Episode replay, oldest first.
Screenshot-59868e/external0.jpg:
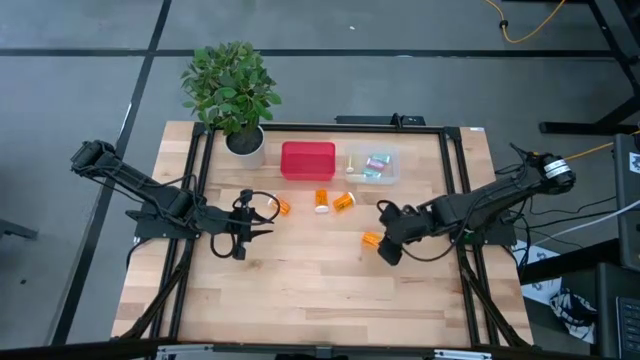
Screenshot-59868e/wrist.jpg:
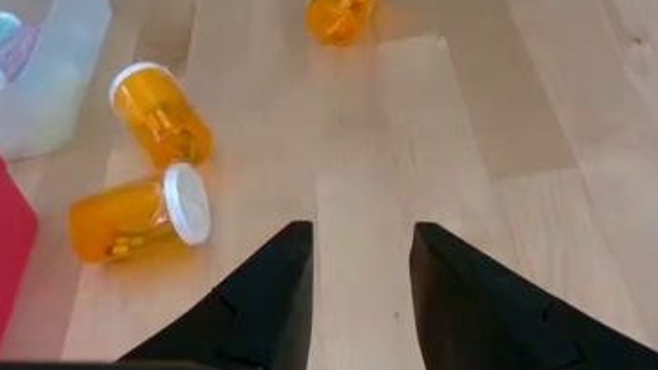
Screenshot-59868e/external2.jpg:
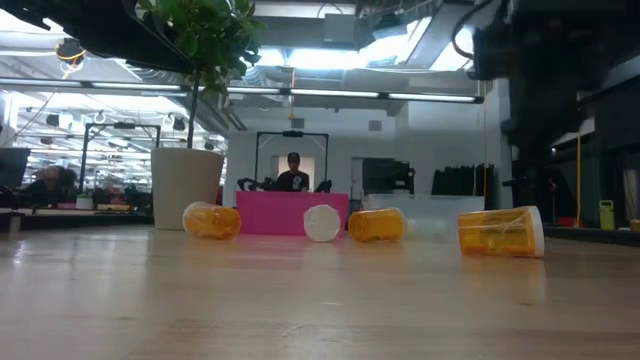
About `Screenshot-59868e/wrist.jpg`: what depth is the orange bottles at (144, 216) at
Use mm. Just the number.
316
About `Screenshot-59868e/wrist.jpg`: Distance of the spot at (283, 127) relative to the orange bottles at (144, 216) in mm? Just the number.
112
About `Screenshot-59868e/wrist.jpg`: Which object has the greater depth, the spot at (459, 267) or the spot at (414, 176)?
spot at (414, 176)
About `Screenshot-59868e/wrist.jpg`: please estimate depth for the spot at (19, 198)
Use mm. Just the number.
353
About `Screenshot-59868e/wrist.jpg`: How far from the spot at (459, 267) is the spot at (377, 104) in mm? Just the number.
303
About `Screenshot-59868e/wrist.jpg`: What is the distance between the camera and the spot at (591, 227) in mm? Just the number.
299
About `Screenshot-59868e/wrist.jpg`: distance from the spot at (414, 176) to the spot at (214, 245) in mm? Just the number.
121
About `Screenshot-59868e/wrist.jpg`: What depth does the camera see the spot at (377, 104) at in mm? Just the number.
380
